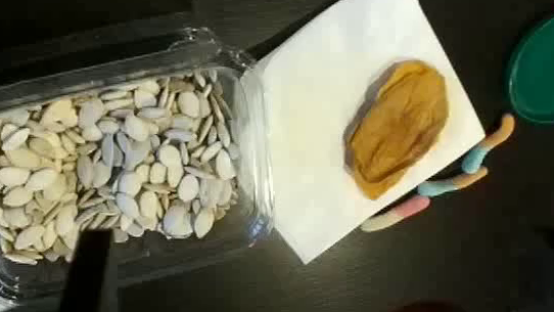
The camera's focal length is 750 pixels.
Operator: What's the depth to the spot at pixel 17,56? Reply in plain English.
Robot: 434 mm or so.
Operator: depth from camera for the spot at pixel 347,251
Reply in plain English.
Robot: Looks like 597 mm.
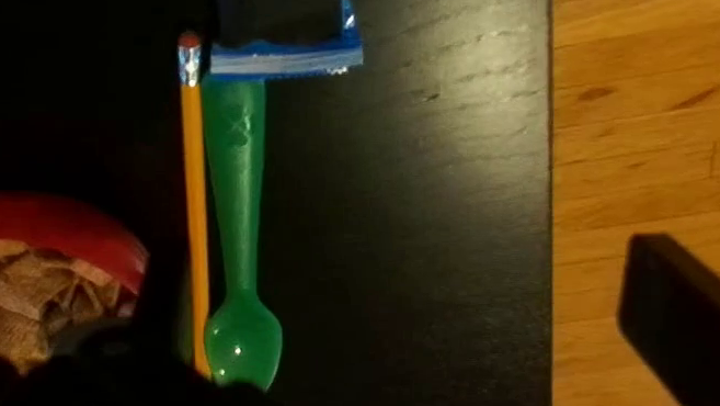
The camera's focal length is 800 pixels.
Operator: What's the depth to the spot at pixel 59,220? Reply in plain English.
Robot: 286 mm or so.
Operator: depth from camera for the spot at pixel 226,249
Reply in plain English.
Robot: Looks like 325 mm.
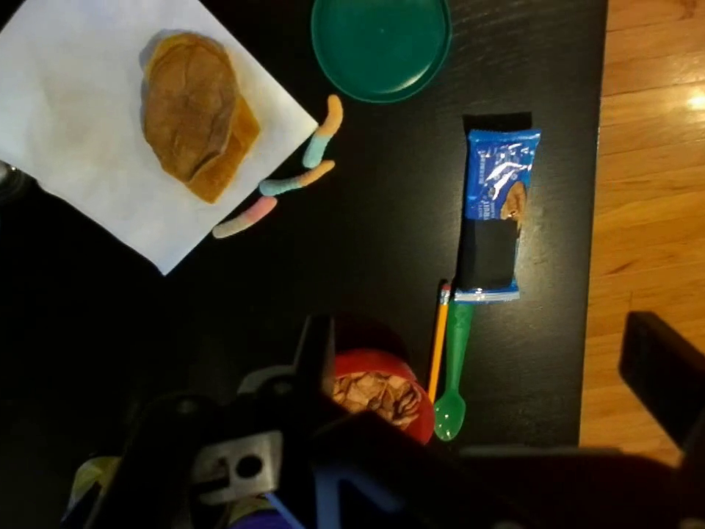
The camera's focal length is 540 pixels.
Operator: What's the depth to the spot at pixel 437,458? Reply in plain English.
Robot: 87 mm or so.
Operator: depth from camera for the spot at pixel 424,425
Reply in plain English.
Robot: Looks like 478 mm.
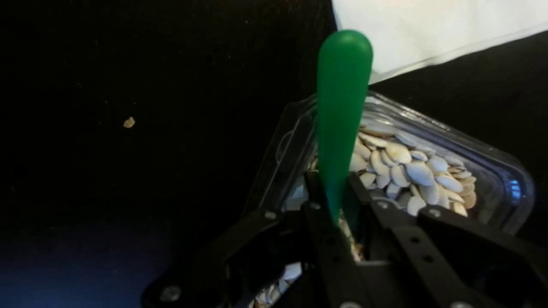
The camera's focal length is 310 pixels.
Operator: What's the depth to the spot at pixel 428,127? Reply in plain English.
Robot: 178 mm or so.
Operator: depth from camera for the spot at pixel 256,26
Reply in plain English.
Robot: Looks like 200 mm.
